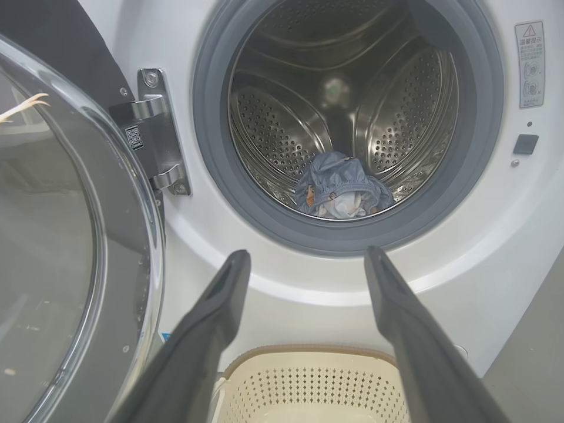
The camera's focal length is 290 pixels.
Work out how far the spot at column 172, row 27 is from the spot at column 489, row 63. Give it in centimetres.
Estimated: 28.8cm.
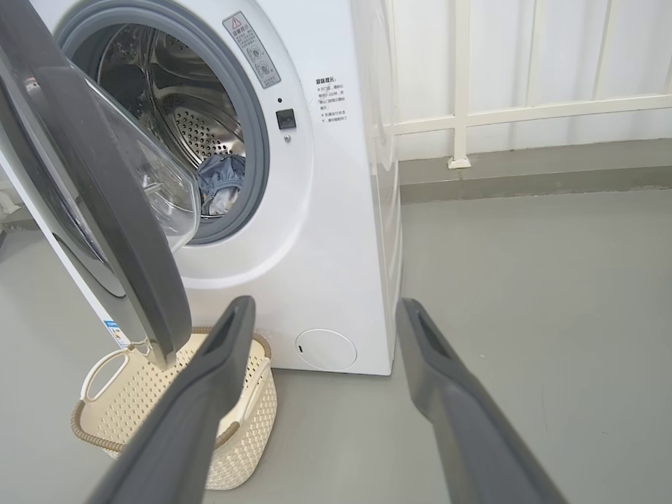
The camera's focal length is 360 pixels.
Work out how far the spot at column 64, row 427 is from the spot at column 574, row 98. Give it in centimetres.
Estimated: 148.5cm.
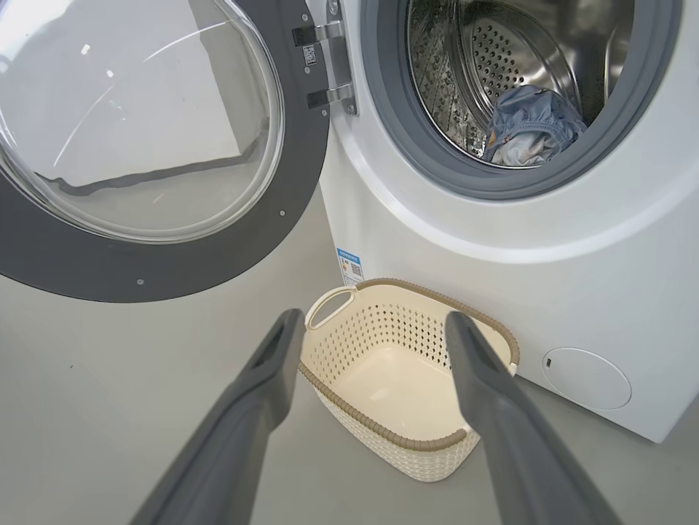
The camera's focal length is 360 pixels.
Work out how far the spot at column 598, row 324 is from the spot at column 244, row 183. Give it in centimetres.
Estimated: 44.2cm.
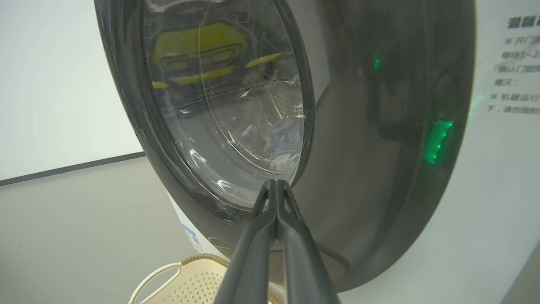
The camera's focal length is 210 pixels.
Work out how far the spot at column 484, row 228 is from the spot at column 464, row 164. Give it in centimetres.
Estimated: 4.1cm.
